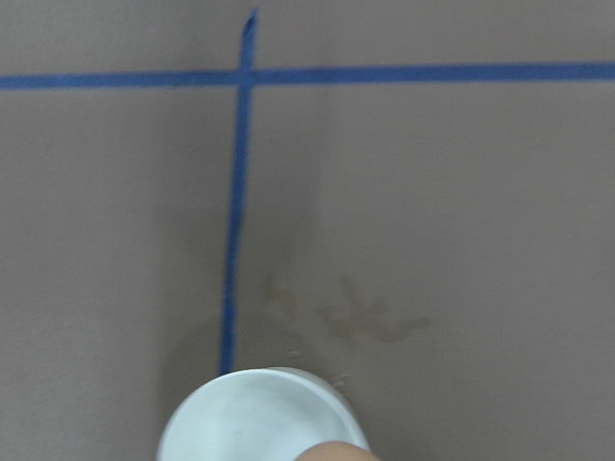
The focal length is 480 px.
In terms of distance to the camera, between the spot at pixel x=551, y=283 and the spot at pixel x=155, y=223 the larger belongs to the spot at pixel x=155, y=223.
In this photo, of the spot at pixel x=534, y=31 and the spot at pixel x=156, y=269, the more distant one is the spot at pixel x=156, y=269.
The spot at pixel x=424, y=179 sits 10.9 inches from the camera.
distance from the spot at pixel x=156, y=269 to the spot at pixel x=384, y=415 is roughly 6.7 inches
The photo places the spot at pixel x=566, y=106 at a depth of 10.2 inches.
In the real scene, the spot at pixel x=566, y=106 and the spot at pixel x=551, y=283 are separated by 3.7 inches, point to point.
The 3D distance between the spot at pixel x=155, y=223 and the spot at pixel x=534, y=31 comes to 9.8 inches.
